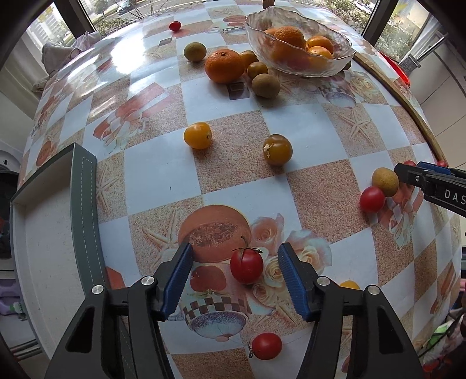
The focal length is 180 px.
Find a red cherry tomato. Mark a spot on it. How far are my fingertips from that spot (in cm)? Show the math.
Where the fingertips would meet: at (234, 246), depth ~ 13.1 cm
Red cherry tomato: at (246, 265), depth ~ 10.6 cm
Forward = object depth - fingertip depth = 10.6 - 13.1 = -2.5 cm
Right of the fingertips ~ 0.7 cm
Down from the fingertips ~ 0.6 cm
Total distance = sqrt(forward**2 + right**2 + down**2) = sqrt((-2.5)**2 + 0.7**2 + 0.6**2) = 2.7 cm
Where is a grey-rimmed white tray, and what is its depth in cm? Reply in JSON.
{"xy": [84, 186], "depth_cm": 11.6}
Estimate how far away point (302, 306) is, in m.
0.07
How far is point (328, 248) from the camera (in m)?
0.12
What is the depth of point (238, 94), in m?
0.15
